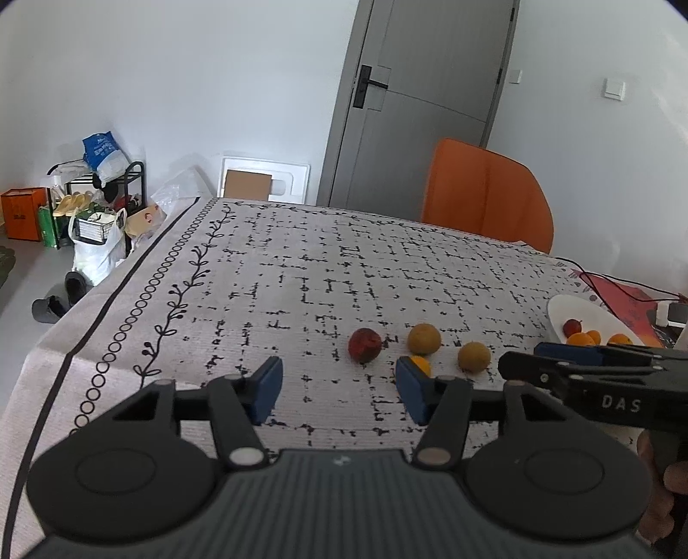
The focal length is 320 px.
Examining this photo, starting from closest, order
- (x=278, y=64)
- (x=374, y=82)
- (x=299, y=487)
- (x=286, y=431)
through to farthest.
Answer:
(x=299, y=487) → (x=286, y=431) → (x=278, y=64) → (x=374, y=82)

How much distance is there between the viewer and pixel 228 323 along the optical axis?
23.3 centimetres

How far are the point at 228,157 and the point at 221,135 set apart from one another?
131 millimetres

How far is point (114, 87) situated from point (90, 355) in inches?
72.61

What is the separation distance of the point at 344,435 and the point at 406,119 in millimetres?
1679

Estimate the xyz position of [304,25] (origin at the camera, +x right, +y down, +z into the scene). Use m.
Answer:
(-0.182, -1.285, 1.170)

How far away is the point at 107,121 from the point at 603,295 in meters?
2.219

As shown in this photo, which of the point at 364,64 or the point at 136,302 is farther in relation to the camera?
the point at 364,64

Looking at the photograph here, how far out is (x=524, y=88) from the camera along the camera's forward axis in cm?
121.4

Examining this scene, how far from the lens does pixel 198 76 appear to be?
1.244m

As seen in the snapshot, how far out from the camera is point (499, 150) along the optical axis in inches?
58.04

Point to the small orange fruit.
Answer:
(420, 364)

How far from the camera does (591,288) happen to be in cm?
46.4

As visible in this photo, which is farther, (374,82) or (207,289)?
(374,82)

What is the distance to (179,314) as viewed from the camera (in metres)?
0.229

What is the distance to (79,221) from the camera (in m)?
1.160

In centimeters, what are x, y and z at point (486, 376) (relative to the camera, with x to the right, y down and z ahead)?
(12.3, 7.6, 24.4)

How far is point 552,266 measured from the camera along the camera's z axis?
0.507 metres
